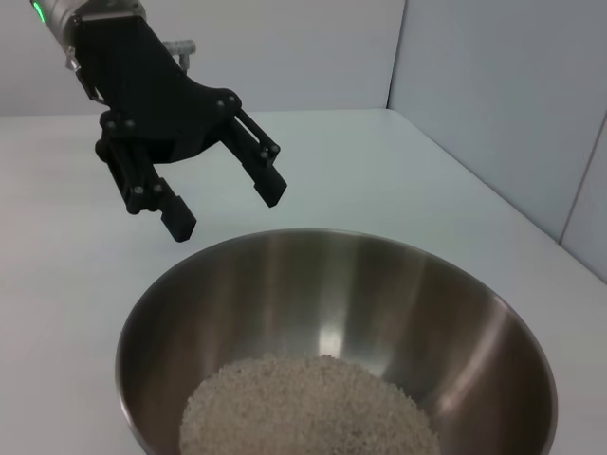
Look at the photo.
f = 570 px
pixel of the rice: 303,403
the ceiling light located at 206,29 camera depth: No ceiling light in view
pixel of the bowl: 379,283
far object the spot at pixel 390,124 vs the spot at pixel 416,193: The spot at pixel 390,124
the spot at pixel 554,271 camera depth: 536 mm
